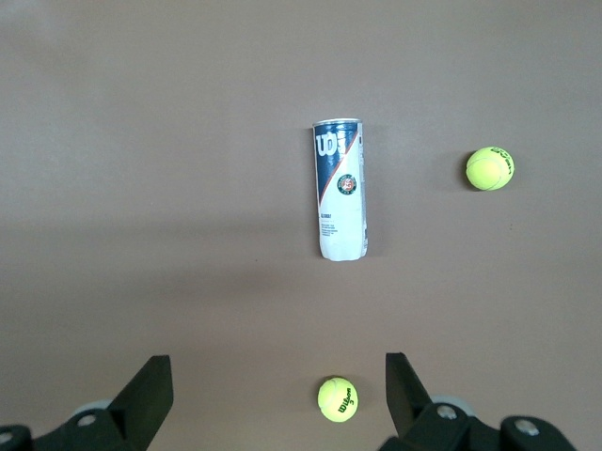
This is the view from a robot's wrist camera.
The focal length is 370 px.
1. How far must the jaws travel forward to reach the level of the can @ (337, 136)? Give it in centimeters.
The fingertips would come level with the can @ (337, 136) after a forward move of 37.0 centimeters.
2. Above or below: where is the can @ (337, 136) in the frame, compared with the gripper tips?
In the frame, the can @ (337, 136) is above the gripper tips.
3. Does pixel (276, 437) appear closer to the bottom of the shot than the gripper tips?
Yes.
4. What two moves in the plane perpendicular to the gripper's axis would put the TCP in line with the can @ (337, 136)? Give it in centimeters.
To line the gripper up with the can @ (337, 136) in its own frame, it should move 6.2 centimeters to the right and 14.6 centimeters up.
